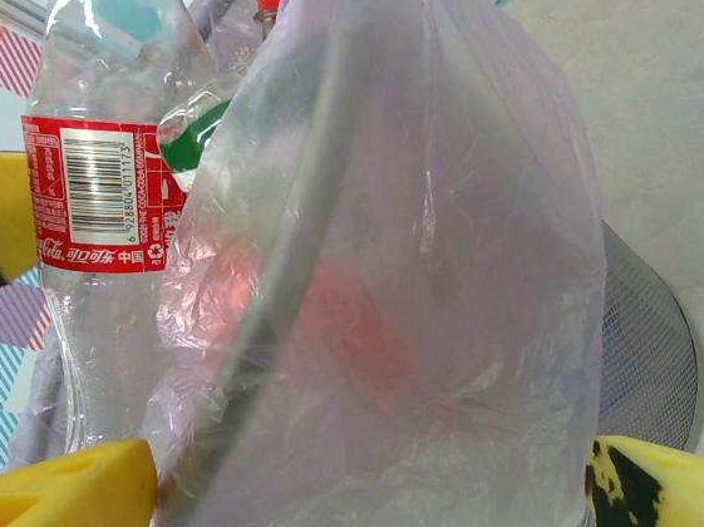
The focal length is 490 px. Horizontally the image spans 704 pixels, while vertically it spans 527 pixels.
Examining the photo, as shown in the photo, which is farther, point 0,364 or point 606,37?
point 0,364

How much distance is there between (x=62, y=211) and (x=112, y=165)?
23 millimetres

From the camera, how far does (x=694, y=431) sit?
0.856 feet

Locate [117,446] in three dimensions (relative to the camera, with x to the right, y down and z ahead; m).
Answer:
(-0.041, 0.032, 0.086)

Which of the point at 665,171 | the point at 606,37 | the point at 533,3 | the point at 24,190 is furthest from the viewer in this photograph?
the point at 533,3

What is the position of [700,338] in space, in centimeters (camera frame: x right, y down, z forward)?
(20.0, 4.3, 27.5)

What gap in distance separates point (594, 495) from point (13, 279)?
0.235 metres

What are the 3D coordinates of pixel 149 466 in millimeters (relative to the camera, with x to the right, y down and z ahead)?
(-38, 38, 91)

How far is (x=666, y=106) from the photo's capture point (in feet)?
1.122

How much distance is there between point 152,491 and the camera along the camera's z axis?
0.302 ft

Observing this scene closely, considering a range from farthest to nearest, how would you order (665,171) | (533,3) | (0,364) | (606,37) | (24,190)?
1. (0,364)
2. (533,3)
3. (606,37)
4. (665,171)
5. (24,190)

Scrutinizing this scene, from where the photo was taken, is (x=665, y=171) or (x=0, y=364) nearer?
(x=665, y=171)

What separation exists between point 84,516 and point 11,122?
83.1 centimetres

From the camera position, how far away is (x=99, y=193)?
159mm

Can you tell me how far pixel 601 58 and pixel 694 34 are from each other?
0.225 ft

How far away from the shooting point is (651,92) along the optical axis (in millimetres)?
355

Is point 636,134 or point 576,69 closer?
point 636,134

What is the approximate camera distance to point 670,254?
0.999 ft

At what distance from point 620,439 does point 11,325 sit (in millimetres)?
797

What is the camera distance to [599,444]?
0.087m

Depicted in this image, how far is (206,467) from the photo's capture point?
76 millimetres

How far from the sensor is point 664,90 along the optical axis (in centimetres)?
34.8
